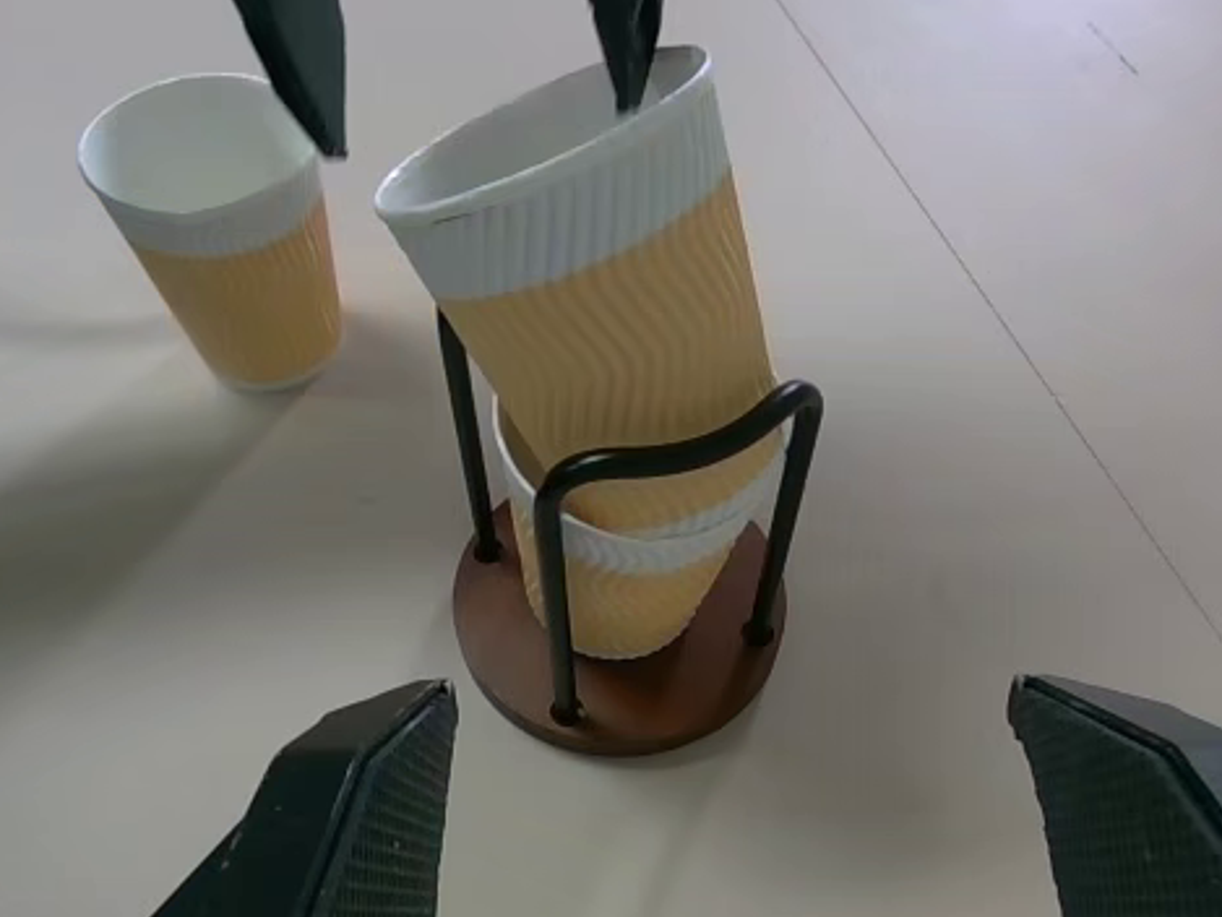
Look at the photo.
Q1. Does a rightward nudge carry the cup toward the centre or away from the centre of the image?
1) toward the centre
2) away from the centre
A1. 1

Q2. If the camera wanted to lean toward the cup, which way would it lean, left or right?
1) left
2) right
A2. 1

